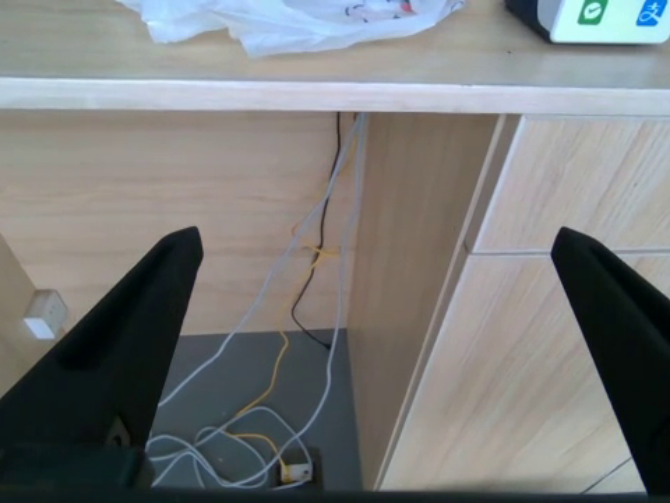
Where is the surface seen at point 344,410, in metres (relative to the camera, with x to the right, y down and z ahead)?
(0.016, 0.384, 1.089)

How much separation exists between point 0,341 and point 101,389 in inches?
40.87

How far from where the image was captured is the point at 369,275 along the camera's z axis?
83.7cm

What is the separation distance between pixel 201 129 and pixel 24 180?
13.71 inches

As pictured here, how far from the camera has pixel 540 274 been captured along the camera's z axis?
1.371 feet

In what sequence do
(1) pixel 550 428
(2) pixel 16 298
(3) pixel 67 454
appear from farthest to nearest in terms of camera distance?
(2) pixel 16 298, (1) pixel 550 428, (3) pixel 67 454

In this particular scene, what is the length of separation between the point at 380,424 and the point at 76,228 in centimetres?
70.6

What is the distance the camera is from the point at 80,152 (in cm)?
80.3

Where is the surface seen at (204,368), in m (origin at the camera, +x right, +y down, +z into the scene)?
(-0.333, 0.296, 1.144)

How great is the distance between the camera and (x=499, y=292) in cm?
43.2

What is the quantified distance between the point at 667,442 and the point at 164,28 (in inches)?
12.04

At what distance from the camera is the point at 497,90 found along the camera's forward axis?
0.289 meters

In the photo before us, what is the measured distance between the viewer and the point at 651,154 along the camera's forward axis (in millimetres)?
339

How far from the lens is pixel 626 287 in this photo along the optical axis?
0.105 meters

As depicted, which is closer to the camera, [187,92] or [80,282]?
[187,92]

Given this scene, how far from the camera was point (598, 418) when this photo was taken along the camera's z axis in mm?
655

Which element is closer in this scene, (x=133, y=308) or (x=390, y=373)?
(x=133, y=308)

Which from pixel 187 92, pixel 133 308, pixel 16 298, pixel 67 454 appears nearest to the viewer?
pixel 67 454

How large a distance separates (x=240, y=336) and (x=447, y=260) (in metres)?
0.873

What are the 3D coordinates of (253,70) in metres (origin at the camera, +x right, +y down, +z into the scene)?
(-0.050, -0.108, 0.278)

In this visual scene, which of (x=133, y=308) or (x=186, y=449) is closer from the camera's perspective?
(x=133, y=308)

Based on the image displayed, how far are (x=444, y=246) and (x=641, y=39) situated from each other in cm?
22.0

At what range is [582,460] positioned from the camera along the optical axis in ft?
2.542
